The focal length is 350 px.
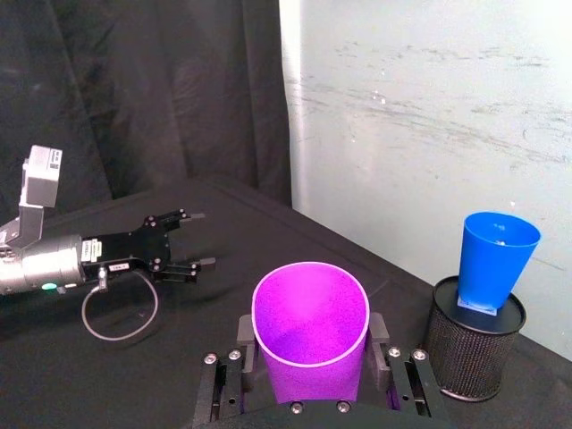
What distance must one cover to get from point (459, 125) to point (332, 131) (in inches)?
14.43

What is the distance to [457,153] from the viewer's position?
2.288 ft

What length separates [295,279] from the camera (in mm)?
168

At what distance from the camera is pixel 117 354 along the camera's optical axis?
426 mm

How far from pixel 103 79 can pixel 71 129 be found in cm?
12.3

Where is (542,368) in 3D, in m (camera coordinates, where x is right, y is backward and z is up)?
(0.287, -0.389, -0.171)

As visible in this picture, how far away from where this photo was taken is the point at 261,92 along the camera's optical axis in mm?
914

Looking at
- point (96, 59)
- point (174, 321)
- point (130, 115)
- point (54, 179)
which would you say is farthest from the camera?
point (130, 115)

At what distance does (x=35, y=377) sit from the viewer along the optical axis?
0.401 m

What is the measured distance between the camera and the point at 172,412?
0.360 meters

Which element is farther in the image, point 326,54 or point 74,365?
point 326,54

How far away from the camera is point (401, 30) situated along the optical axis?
27.95 inches

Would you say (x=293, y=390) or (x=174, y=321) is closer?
(x=293, y=390)

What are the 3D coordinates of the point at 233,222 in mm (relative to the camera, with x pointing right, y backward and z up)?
(-102, -701, -15)

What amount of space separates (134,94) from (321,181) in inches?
22.23

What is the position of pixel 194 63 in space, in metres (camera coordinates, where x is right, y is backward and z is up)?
(-0.211, -0.814, 0.352)

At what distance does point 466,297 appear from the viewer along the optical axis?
35.0cm

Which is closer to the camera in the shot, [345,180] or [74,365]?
[74,365]

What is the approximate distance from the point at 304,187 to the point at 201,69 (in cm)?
49.7

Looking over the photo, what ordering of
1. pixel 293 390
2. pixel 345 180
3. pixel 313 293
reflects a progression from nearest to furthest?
1. pixel 293 390
2. pixel 313 293
3. pixel 345 180

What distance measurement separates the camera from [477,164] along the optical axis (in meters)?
0.671

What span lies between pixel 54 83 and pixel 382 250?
0.847 metres

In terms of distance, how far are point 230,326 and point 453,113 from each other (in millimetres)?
569
